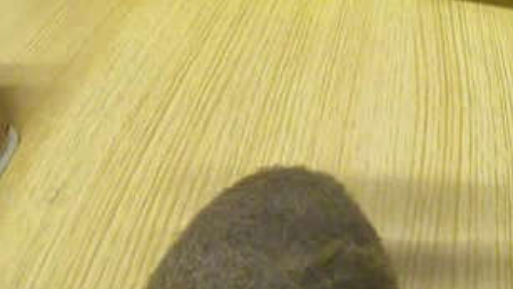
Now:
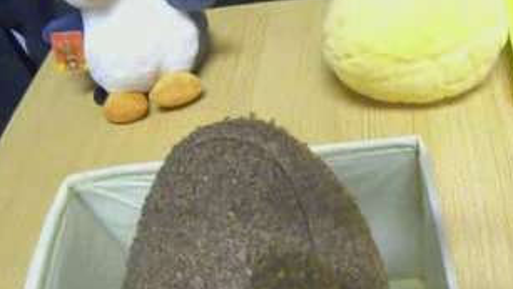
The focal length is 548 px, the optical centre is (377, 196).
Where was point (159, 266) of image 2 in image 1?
moved
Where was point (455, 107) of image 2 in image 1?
out of view
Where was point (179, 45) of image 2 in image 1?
out of view
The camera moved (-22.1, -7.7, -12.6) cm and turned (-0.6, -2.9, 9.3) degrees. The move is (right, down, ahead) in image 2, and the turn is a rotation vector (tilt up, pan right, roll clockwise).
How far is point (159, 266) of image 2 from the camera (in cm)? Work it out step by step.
Match in image 1: it moved, so can't triangulate
Estimated depth ≈ 13.4 cm
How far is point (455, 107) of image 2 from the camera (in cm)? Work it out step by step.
Match in image 1: out of view, so can't triangulate
Estimated depth ≈ 49.9 cm
